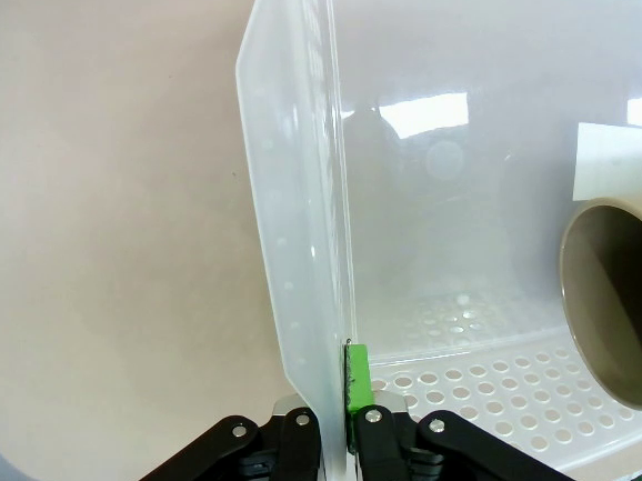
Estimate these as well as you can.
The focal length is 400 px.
Input: 100 mm: is the surface at (459, 407) farther than that from the camera? Answer in JSON.
Output: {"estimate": true}
Input: From the camera's point of view, is the surface at (614, 227) more than 100 mm away? Answer in JSON.
Output: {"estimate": true}
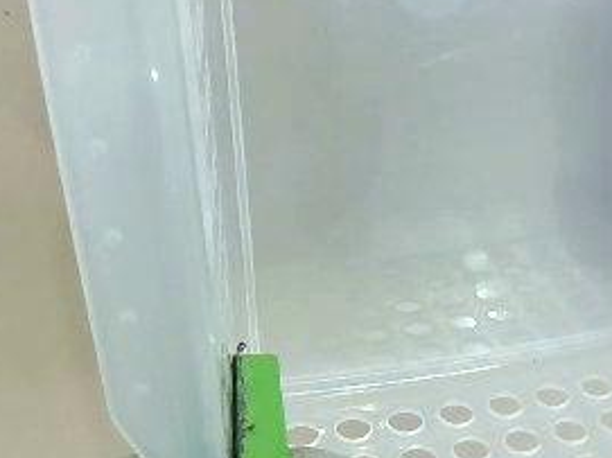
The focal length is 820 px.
Input: 110 mm: is the surface at (362, 23) farther than that from the camera? Answer in JSON.
Output: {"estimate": true}
Input: From the camera's point of view, is the surface at (23, 213) more than 300 mm away? Answer in JSON.
Output: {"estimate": false}
